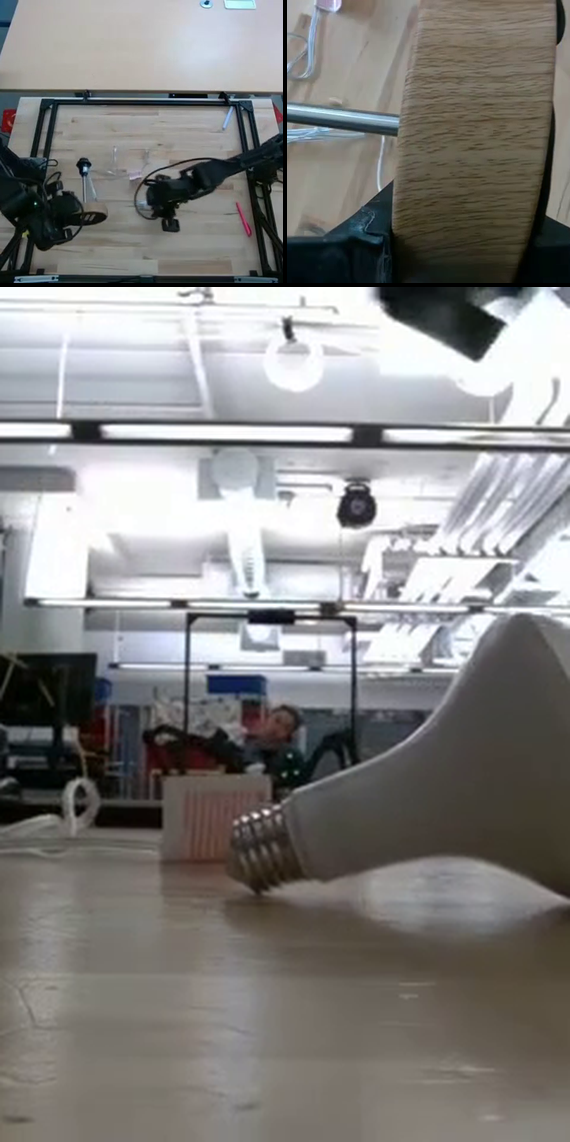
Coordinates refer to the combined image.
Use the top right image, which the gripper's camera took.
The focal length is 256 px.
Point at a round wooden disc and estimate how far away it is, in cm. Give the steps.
Pixel: (475, 135)
Edges: (399, 134), (547, 147)
Apparent size = sqrt((547 - 399)**2 + (147 - 134)**2) = 149 px
True size ~ 3.8 cm
Distance from the camera = focal length * true size / apparent size = 256 * 3.8 / 149 = 6.5 cm
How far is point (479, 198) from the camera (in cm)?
6.4
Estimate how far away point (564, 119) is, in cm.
31.2
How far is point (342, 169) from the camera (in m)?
0.308
